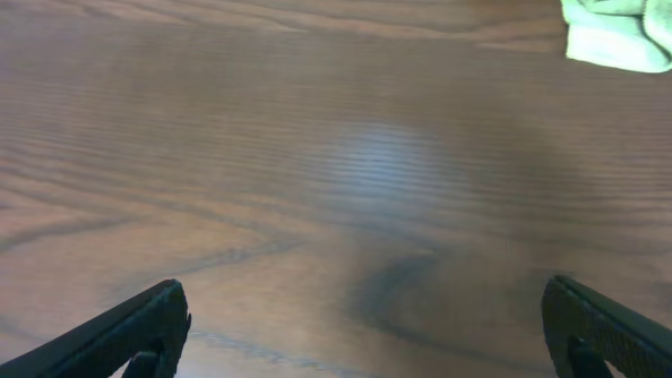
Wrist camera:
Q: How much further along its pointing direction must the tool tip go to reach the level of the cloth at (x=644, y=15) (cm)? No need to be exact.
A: 25 cm.
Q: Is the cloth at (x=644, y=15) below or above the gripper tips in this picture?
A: Above.
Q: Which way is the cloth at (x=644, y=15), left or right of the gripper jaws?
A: Right.
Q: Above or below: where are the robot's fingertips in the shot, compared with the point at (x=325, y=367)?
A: Above.
